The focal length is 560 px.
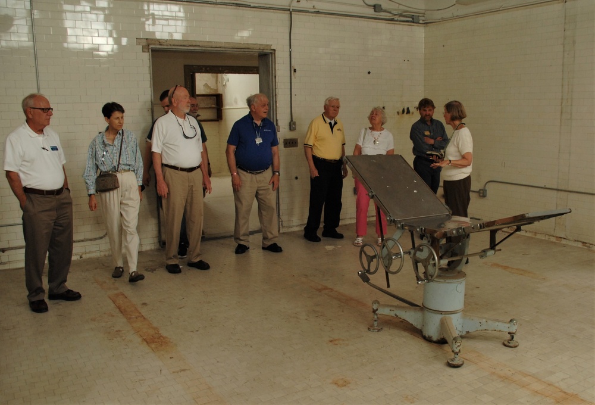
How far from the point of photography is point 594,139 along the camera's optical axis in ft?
19.4

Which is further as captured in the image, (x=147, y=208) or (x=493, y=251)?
(x=147, y=208)

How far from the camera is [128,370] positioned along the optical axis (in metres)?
3.36

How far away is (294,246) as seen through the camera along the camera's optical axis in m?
6.27

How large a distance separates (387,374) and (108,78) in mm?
4090

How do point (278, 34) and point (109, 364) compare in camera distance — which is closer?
point (109, 364)

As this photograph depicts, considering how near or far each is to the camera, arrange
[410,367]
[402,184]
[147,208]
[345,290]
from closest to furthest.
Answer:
[410,367], [402,184], [345,290], [147,208]

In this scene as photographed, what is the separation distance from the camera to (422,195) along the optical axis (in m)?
3.93

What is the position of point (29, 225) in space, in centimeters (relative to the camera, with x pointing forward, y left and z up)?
(420, 202, -17)

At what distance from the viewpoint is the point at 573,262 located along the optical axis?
5504mm

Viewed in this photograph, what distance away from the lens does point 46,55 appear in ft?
17.4

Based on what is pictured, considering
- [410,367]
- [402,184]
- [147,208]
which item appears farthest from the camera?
[147,208]

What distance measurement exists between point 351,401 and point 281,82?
4487mm

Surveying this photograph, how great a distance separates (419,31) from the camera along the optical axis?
25.5 ft

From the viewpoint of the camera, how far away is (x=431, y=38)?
7699 mm

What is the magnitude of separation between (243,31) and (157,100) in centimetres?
551

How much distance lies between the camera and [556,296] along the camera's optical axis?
4.55 m

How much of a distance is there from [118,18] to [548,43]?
15.3ft

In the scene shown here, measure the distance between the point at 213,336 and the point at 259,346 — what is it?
370 millimetres

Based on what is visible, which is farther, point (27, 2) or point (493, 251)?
point (27, 2)

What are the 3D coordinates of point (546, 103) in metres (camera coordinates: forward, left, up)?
(6.33, -2.84, 1.13)

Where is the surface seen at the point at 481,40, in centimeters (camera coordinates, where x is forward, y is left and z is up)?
(697, -231, 203)

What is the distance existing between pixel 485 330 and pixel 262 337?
1506 mm
